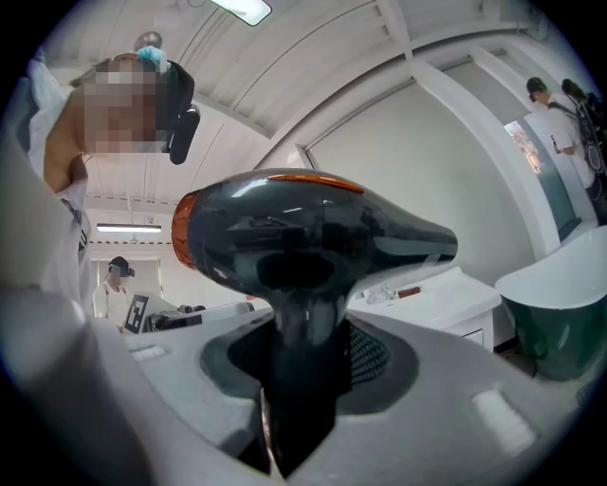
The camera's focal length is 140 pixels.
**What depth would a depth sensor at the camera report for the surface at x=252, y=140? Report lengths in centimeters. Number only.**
157.6

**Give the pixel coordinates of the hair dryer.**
x=303, y=236

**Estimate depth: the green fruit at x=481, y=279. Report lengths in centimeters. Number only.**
Not in this picture

